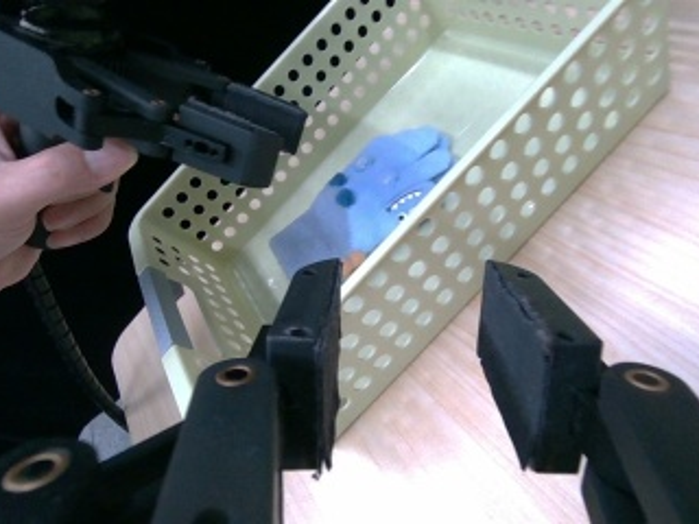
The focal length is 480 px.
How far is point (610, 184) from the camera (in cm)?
24.2
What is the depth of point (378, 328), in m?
0.220
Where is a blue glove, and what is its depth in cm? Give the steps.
Position in the image: (370, 197)
Endpoints: (289, 276), (436, 130)
Apparent size = √((436 - 289)² + (276 - 130)²) = 207 px
Real size ≈ 13.4 cm
Depth = focal length · real size / apparent size = 480 · 13.4 / 207 = 31.1 cm
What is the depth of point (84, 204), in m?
0.221
